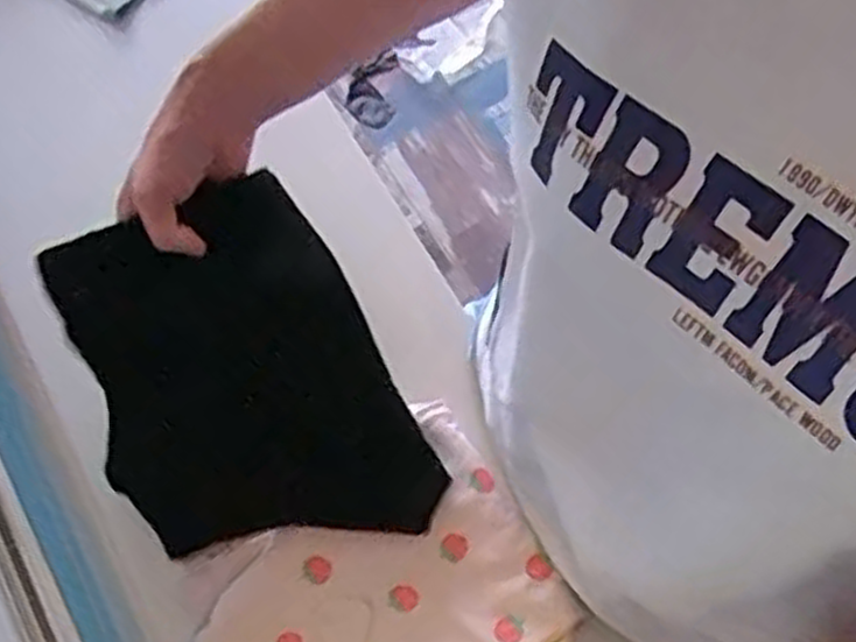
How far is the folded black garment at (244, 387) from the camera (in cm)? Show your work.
Endpoints: (257, 170), (402, 535)
True span ≈ 27.6 cm
Span in pixels = √((402 − 257)² + (535 − 170)²) = 393 px
Focal length ≈ 910 px
Depth = focal length × true span ÷ span in pixels = 910 × 27.6 ÷ 393 = 63.9 cm
